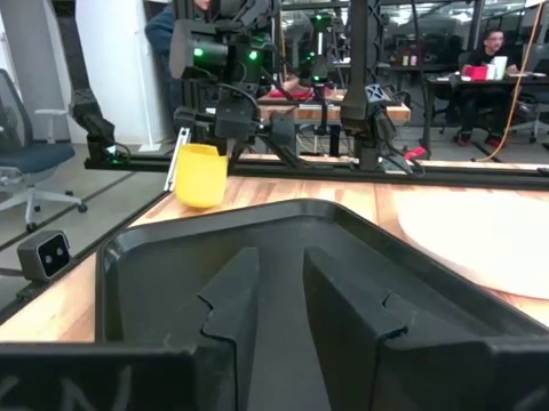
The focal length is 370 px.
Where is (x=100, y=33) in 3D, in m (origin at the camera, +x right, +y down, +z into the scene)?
(-1.783, -1.758, 3.673)

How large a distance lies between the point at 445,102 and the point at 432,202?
11.704ft

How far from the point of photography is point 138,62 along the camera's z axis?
3753 mm

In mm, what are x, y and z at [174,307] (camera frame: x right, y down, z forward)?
(-102, 104, 372)

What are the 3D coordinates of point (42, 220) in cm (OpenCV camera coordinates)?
(-162.3, 10.8, 250.1)

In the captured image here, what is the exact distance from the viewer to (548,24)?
348.5cm

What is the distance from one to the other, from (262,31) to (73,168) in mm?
3859

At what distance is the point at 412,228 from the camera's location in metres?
0.535

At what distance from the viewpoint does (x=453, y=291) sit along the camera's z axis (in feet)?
1.248

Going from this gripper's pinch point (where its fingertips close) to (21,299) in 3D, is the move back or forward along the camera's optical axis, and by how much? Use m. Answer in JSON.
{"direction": "forward", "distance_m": 0.268}

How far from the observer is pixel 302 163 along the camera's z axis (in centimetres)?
78.1

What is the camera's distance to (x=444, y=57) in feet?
12.650

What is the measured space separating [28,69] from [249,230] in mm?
4190

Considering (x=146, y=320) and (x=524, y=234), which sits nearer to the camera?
(x=146, y=320)

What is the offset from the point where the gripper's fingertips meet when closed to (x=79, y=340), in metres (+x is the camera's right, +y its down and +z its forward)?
(-0.182, 0.105, 0.217)

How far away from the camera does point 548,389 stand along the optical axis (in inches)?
1.44

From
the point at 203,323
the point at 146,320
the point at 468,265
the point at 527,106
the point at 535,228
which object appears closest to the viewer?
the point at 203,323

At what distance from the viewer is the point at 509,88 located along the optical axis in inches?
141.43

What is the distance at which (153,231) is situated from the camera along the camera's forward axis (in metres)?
0.503

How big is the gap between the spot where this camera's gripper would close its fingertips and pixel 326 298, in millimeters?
25

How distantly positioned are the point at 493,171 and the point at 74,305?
0.759 m

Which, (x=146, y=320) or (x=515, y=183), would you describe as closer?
(x=146, y=320)

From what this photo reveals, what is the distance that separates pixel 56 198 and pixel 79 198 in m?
0.167

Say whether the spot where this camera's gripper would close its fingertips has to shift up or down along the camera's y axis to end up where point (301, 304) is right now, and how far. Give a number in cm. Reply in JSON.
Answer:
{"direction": "down", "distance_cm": 8.3}

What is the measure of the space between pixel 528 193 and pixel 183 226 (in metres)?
0.602

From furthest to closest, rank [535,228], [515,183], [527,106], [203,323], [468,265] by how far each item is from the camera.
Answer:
[527,106]
[515,183]
[535,228]
[468,265]
[203,323]

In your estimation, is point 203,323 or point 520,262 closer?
point 203,323
